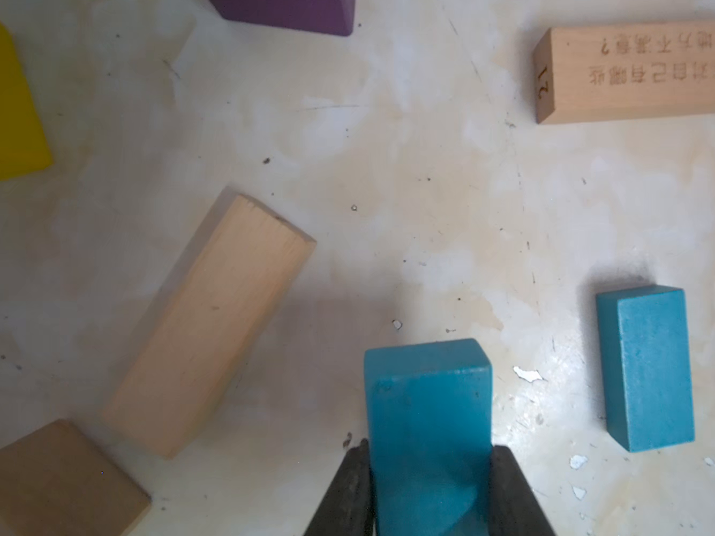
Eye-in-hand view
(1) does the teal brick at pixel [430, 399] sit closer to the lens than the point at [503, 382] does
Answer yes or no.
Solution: Yes.
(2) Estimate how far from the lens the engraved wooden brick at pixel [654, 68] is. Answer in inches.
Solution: 3.8
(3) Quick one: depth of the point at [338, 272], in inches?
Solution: 4.7
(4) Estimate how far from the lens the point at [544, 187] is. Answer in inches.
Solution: 4.4
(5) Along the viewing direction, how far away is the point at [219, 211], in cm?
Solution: 12.3
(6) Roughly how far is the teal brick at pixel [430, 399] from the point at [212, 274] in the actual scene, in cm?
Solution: 6.9
